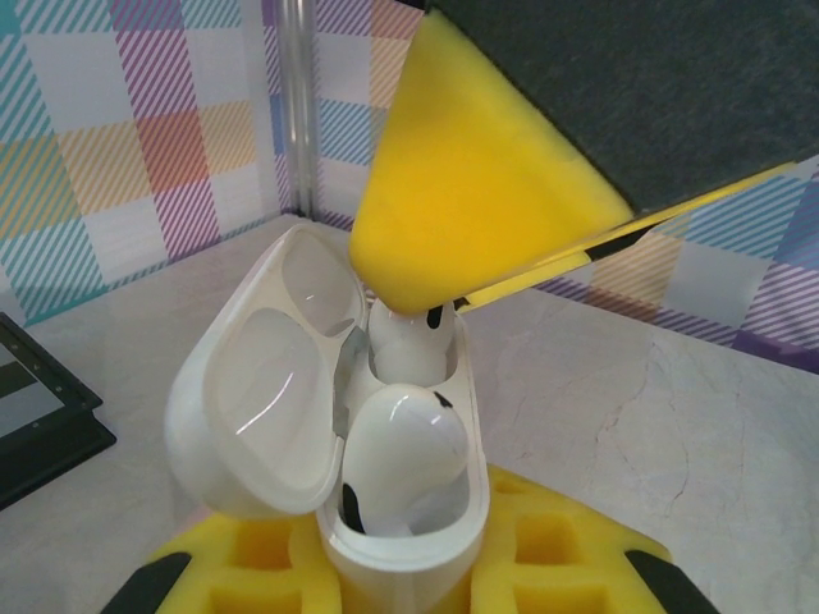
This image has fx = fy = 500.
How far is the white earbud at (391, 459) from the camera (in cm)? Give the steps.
Physical size ≈ 1.3 cm
Edge pixels: (345, 444), (453, 480)
Size in pixels = √((453 - 345)² + (480 - 444)²) = 114 px
Distance = focal length × physical size / size in pixels = 500 × 1.3 / 114 = 5.7 cm
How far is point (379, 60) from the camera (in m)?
0.68
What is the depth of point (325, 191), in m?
0.83
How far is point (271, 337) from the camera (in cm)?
6.6
